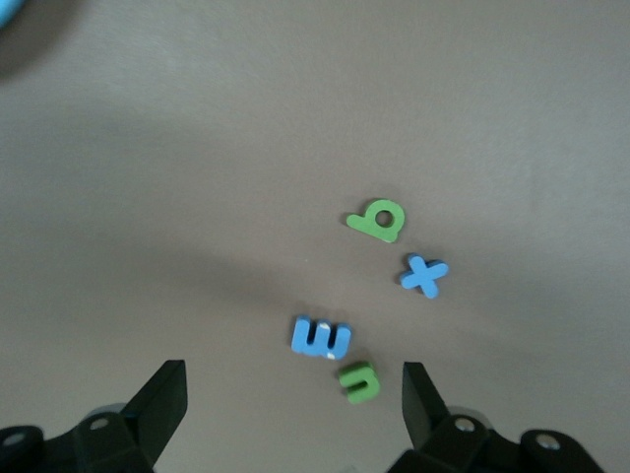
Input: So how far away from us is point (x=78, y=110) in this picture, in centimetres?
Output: 22.4 centimetres.
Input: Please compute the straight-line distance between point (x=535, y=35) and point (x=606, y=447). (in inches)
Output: 11.0 inches.
